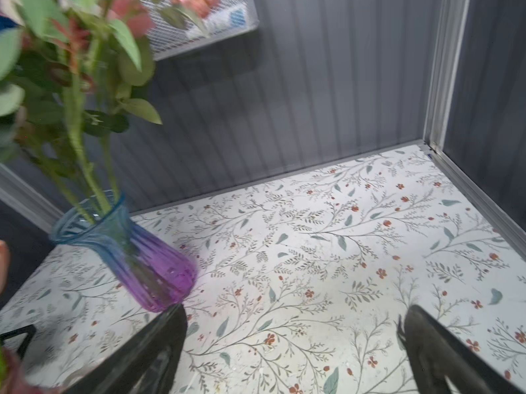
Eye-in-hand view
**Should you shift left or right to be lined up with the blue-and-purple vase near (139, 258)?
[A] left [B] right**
A

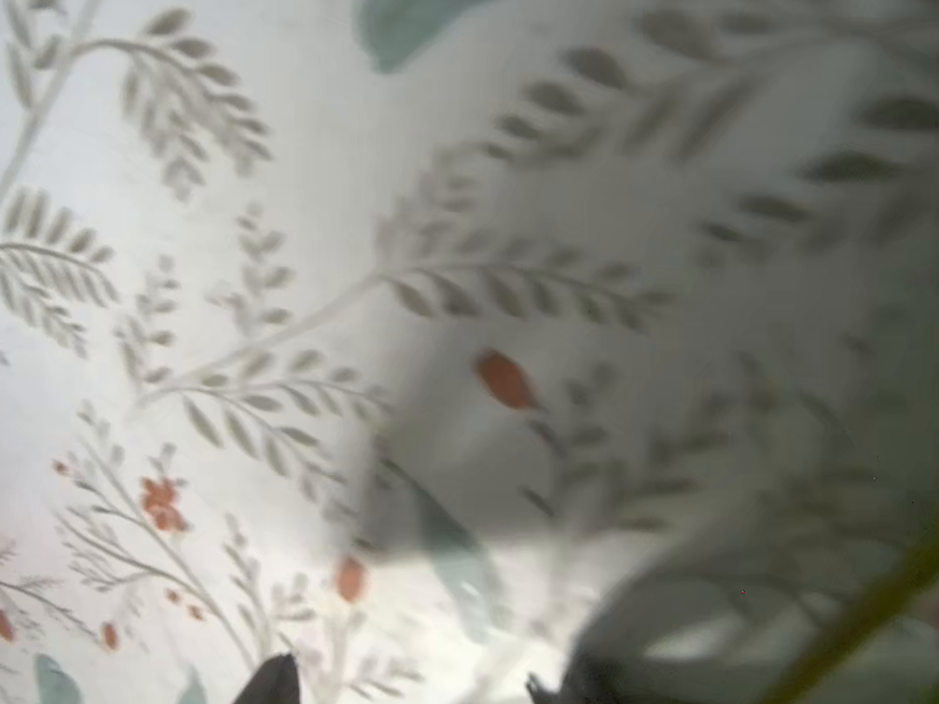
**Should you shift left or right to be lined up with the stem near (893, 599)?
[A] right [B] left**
A

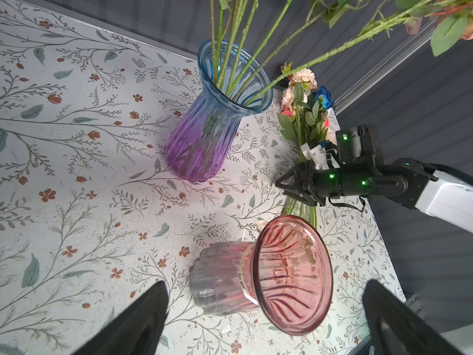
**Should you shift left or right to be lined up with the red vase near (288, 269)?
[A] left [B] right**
B

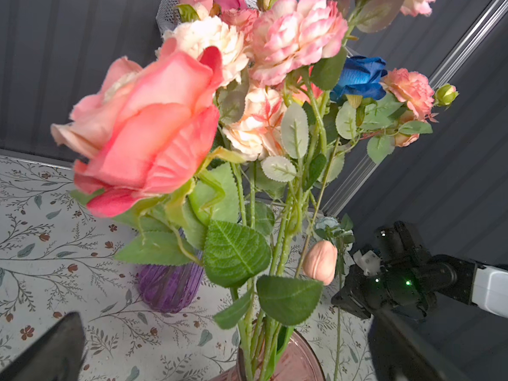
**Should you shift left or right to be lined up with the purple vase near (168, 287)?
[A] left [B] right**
A

